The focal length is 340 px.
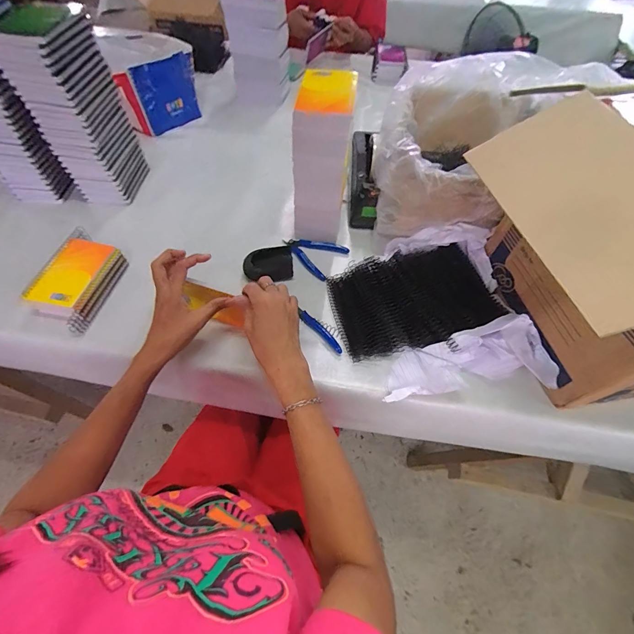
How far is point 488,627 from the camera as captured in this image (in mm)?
939

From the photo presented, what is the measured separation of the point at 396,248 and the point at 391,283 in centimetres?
6.1

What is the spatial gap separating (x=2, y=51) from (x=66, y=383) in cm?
87.6

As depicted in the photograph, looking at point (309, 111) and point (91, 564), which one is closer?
point (91, 564)

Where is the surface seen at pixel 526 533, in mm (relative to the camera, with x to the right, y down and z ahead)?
(640, 662, 1053)

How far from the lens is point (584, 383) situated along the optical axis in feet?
1.42

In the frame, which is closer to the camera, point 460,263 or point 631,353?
point 631,353

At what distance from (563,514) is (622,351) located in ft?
3.11

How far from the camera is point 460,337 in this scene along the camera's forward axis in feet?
1.60

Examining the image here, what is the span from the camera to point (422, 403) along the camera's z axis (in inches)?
18.84

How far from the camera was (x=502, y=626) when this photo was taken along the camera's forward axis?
3.093 feet

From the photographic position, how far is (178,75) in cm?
70.0

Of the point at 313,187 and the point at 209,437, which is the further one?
the point at 209,437

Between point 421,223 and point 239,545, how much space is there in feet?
1.63

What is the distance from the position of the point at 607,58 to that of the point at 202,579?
2079 mm

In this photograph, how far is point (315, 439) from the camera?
0.36 meters

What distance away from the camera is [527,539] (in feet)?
3.43

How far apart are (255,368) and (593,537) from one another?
1.19 m

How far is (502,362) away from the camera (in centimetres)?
48.2

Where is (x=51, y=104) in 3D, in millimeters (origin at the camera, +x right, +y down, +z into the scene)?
(-391, -312, 482)

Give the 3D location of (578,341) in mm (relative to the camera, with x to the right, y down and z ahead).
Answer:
(322, 31, 425)

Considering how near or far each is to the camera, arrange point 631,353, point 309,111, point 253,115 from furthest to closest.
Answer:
point 253,115, point 309,111, point 631,353

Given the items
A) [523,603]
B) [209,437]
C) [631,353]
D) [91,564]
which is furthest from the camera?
[523,603]
